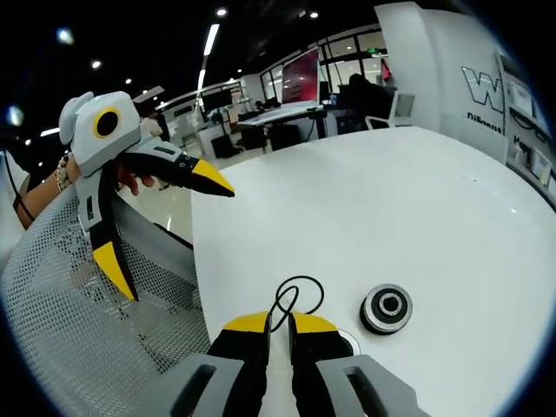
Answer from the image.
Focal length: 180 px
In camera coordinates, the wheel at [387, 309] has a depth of 111 millimetres.
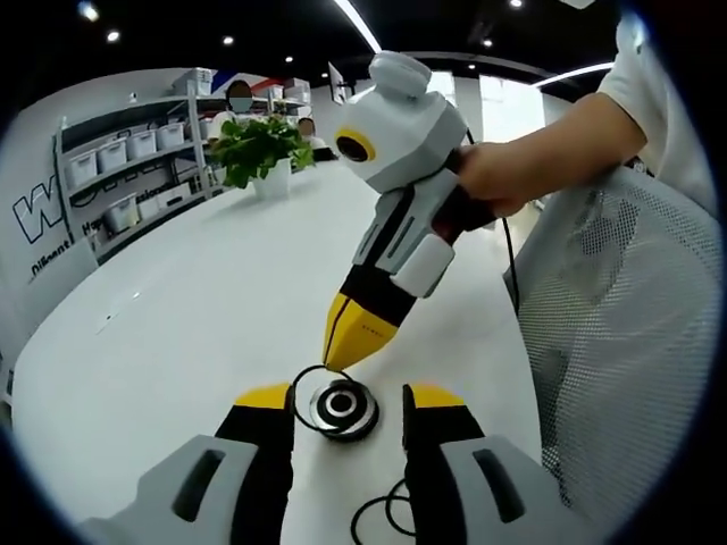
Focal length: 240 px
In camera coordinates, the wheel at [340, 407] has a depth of 132 millimetres.
